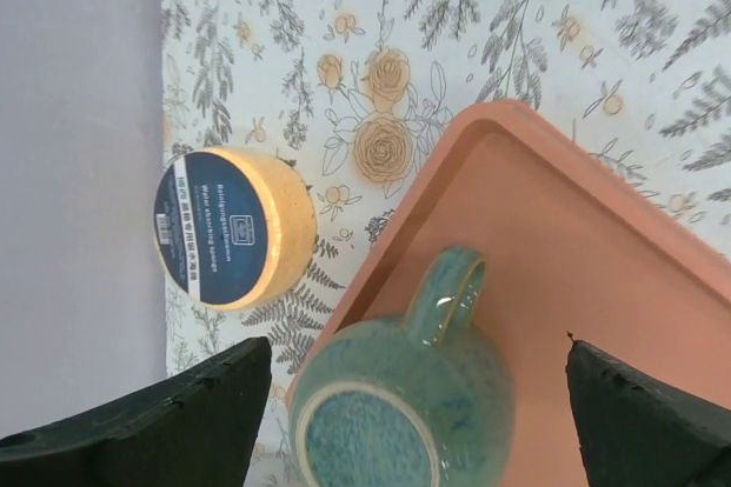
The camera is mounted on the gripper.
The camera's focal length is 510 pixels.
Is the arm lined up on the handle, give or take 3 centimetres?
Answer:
No.
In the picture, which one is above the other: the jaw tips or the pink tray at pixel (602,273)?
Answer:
The pink tray at pixel (602,273).
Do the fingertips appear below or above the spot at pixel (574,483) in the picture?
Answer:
Above.
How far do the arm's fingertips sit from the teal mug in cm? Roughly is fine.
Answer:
About 6 centimetres.
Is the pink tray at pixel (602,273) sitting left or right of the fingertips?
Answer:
Right.
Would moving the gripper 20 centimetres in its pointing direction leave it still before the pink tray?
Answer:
No.
